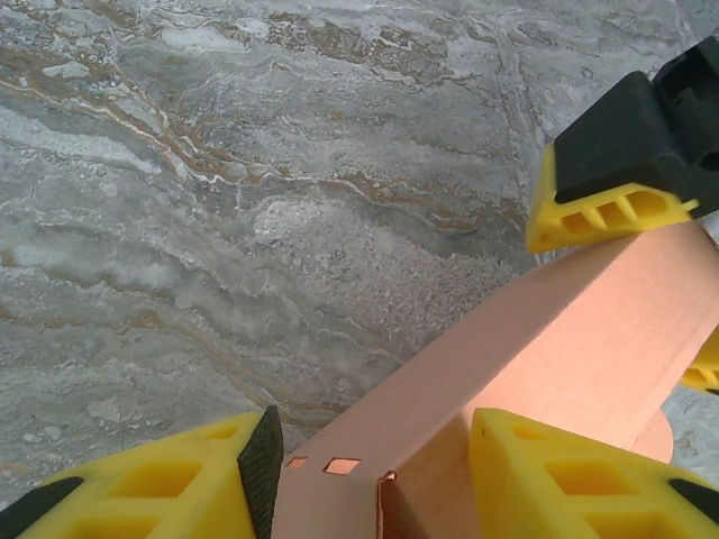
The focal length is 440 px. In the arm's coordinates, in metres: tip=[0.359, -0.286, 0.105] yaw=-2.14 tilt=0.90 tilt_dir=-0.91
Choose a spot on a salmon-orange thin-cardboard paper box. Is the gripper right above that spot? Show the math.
Salmon-orange thin-cardboard paper box: at (582, 345)
Spot straight below the gripper: (279, 441)
Gap right in the picture ~ 0.060 m
Gap up in the picture ~ 0.023 m
Picture right, in the arm's axes = (cos(yaw), sin(yaw)) = (cos(-2.14), sin(-2.14)) = (-0.539, -0.842)
Picture up, in the arm's axes = (-sin(yaw), cos(yaw)) = (0.842, -0.539)
Move = gap right * picture right + gap up * picture up = 0.060 * (-0.539, -0.842) + 0.023 * (0.842, -0.539) = (-0.013, -0.063) m
Goal = tip + move = (0.359, -0.286) + (-0.013, -0.063) = (0.346, -0.349) m
Length of the move = sqrt((-0.013)**2 + (-0.063)**2) = 0.064 m
Lined up (within 0.02 m)? 0.064 >= 0.02, so no
